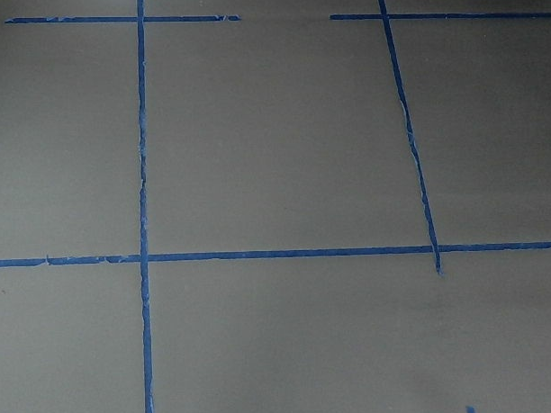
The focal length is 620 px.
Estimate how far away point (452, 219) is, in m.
0.878
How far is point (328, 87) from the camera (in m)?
0.962
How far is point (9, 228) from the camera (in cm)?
84.2
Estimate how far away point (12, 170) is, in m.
0.878
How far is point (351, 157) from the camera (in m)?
0.911
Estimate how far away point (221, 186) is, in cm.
88.2
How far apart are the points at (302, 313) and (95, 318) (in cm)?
26.8
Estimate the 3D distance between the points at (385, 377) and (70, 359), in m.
0.397
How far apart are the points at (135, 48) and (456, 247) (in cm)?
55.4
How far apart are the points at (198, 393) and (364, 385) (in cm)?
20.8
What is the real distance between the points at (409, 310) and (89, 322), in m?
0.418
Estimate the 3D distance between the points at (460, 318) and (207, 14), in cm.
58.9
